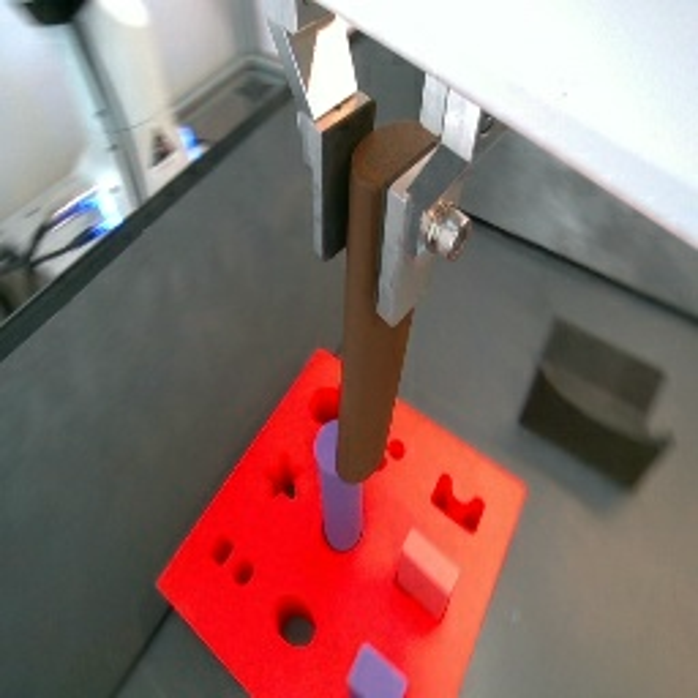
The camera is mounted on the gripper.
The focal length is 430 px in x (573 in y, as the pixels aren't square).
[request] Say the depth of the spot at pixel <658, 396>. (Unit: inches)
[reply] Approx. 18.9 inches
[request] How far does the spot at pixel <614, 301> lie from the point of view of this shot? (Unit: inches)
[reply] Approx. 21.9 inches
[request] I'd like to know the distance between the spot at pixel <650, 530> and the spot at pixel <432, 363>. (Unit: inches)
[reply] Approx. 9.7 inches
[request] What distance is the spot at pixel <650, 530> from the camera at? (Unit: inches)
[reply] Approx. 16.0 inches
[request] Which of these is closer to the viewer: the spot at pixel <623, 617> or the spot at pixel <432, 363>?
[reply] The spot at pixel <623, 617>
[request] what depth is the spot at pixel <554, 366> at
(Unit: inches)
[reply] Approx. 19.6 inches
